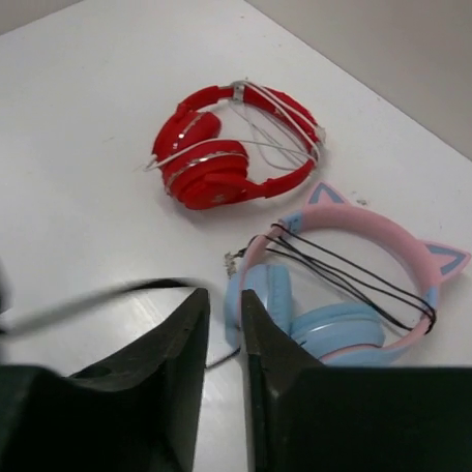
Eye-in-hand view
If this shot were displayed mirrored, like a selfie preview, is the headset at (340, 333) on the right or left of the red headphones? left
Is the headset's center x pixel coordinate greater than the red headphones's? yes
